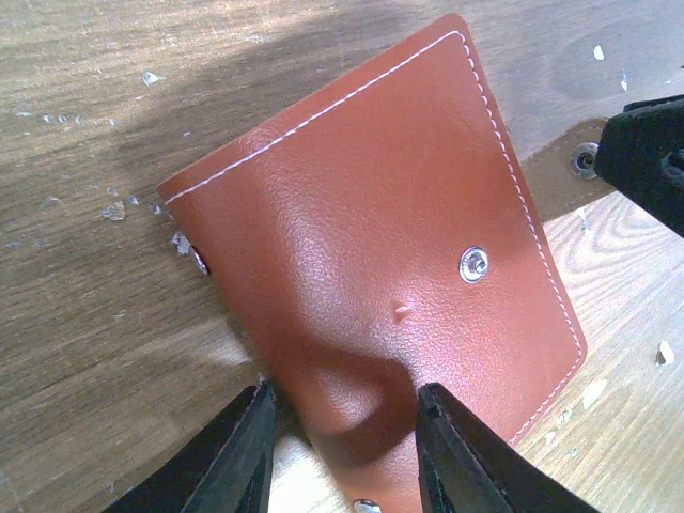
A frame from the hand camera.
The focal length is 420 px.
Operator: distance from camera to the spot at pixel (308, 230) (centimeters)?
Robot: About 8.1 cm
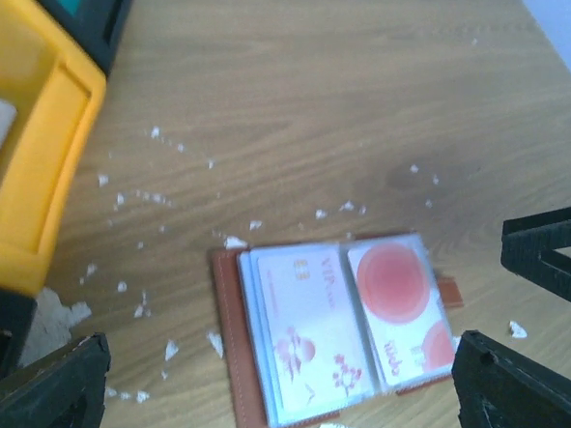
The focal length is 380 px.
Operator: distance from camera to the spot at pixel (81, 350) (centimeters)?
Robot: About 8.2 cm
